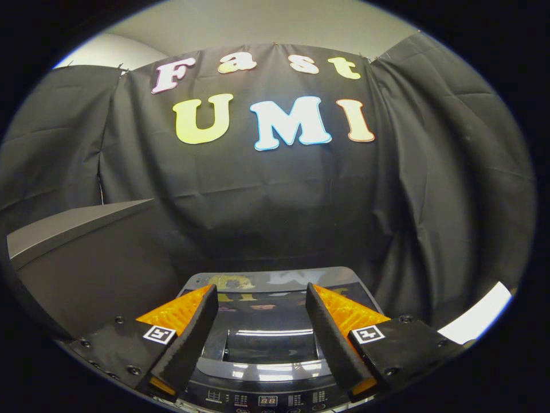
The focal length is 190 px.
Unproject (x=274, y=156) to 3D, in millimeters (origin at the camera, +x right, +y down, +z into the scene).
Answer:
(0, -257, 820)

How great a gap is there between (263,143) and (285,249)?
1.902ft

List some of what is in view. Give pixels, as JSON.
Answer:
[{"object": "washing machine lid", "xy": [270, 321]}, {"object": "control panel", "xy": [267, 398]}, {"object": "dark cabinet", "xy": [89, 264]}]

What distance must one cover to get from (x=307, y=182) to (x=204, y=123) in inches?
23.84

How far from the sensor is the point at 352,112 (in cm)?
81.5

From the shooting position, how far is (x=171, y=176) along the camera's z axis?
2.656 ft

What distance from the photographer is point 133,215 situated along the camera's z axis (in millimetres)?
247

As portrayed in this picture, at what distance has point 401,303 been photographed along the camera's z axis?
71.0 centimetres

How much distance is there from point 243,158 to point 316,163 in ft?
1.100

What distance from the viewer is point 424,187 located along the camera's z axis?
62.5cm

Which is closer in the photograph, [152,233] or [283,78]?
[152,233]

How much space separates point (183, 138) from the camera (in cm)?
80.2

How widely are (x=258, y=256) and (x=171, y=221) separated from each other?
486 mm

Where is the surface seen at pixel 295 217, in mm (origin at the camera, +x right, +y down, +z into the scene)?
(96, 55, 850)

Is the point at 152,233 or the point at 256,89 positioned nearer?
the point at 152,233

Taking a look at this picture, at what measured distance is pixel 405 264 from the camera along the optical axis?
29.03 inches

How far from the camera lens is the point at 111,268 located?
17.5 cm

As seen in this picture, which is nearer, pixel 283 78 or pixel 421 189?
pixel 421 189
